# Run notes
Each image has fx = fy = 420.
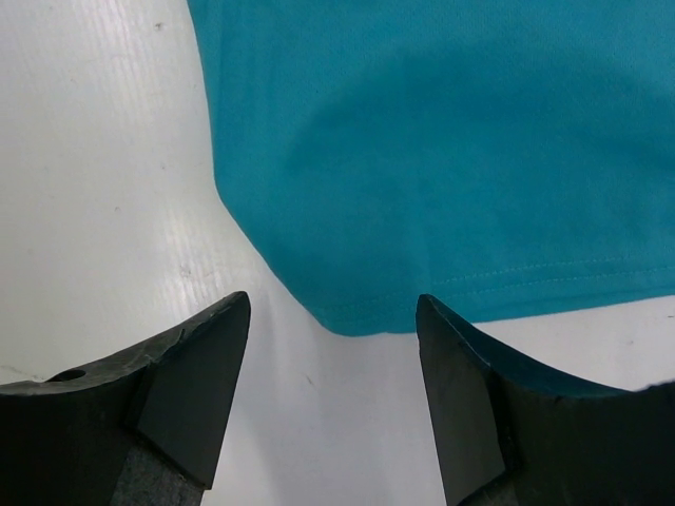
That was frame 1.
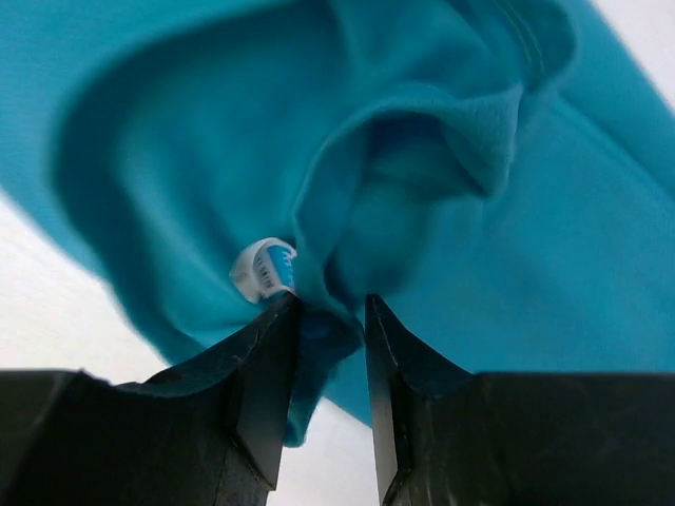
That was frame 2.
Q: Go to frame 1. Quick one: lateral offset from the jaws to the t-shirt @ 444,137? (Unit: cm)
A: right 4.5 centimetres
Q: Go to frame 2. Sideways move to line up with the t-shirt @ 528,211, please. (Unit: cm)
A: right 7.5 centimetres
